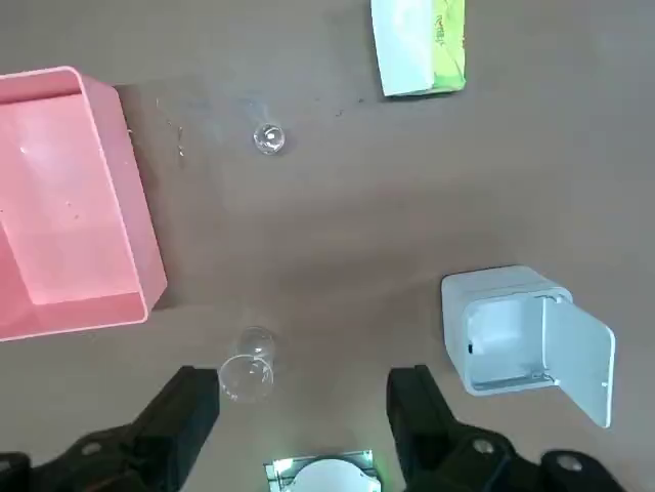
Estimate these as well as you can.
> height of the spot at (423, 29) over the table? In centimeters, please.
Approximately 6.8 cm
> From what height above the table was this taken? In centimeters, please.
Approximately 58.9 cm
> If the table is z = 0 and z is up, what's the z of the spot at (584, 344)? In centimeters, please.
Approximately 17.7 cm
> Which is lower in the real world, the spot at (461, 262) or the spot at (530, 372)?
The spot at (461, 262)
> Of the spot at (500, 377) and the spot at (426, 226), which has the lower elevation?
The spot at (426, 226)
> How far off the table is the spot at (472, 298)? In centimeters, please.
Approximately 10.8 cm
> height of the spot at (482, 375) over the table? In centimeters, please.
Approximately 8.3 cm
